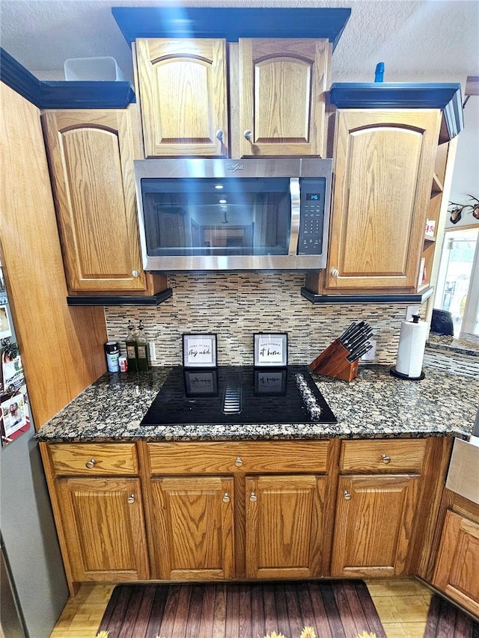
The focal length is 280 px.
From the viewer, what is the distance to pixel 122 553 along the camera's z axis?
1276 mm

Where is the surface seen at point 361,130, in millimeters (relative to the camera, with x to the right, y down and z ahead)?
(508, -782, 1164)

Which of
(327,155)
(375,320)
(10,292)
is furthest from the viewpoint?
(375,320)

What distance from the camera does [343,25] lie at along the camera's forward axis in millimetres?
1067

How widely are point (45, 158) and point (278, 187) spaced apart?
0.98 meters

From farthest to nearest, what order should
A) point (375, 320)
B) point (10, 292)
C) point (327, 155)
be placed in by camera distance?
1. point (375, 320)
2. point (327, 155)
3. point (10, 292)

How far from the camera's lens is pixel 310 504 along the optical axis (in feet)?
4.03

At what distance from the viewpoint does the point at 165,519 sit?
48.6 inches

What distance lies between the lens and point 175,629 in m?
1.24

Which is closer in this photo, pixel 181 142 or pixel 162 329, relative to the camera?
pixel 181 142

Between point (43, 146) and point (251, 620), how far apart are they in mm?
2249

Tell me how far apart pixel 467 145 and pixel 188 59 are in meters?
2.59

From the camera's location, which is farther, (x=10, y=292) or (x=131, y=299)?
(x=131, y=299)

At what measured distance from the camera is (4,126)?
3.24ft

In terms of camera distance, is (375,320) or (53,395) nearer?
(53,395)

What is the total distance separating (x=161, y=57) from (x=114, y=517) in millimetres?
1910

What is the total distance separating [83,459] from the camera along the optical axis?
1.16 meters

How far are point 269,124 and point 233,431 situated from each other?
126cm

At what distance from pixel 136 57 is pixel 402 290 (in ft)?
4.91

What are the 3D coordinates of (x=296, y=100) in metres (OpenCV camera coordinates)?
(0.23, -0.88, 1.13)

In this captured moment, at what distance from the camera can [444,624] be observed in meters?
1.25

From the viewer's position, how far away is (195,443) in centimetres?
115

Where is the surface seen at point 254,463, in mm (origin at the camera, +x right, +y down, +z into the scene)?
(61, 608, 1181)
